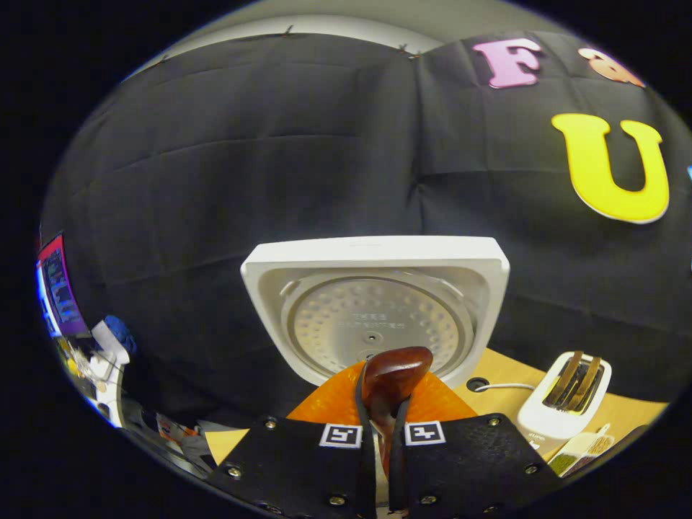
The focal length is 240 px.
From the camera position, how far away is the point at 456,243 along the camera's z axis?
0.527ft

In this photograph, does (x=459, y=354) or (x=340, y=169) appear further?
(x=340, y=169)

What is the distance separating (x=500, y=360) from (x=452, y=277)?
1.616 feet

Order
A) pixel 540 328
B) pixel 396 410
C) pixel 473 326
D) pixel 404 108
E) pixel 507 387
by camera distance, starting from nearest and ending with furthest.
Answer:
pixel 396 410, pixel 473 326, pixel 507 387, pixel 540 328, pixel 404 108

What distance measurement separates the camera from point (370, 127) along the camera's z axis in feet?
2.401

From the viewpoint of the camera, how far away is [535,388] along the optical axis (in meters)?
0.202

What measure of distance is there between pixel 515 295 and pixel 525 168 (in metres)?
0.399

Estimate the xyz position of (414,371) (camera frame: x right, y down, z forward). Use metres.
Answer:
(0.029, 0.058, 0.090)

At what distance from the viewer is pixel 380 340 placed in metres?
0.225

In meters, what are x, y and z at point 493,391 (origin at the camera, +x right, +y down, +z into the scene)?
(0.306, 0.329, 0.347)

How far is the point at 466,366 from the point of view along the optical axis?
0.664 ft

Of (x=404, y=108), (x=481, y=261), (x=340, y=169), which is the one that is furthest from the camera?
(x=340, y=169)

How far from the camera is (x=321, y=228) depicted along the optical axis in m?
0.914

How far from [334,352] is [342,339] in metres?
0.028

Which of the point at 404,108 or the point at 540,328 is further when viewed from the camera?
the point at 404,108

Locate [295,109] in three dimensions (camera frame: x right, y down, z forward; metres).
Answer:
(-0.221, -0.638, 0.690)

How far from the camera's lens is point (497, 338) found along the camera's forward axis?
0.561 metres

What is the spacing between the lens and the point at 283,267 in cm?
19.0

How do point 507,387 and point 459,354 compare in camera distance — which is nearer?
point 459,354

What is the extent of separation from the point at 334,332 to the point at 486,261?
0.172 m

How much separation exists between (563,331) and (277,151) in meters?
1.156

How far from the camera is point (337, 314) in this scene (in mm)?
221

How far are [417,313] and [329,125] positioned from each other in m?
0.856
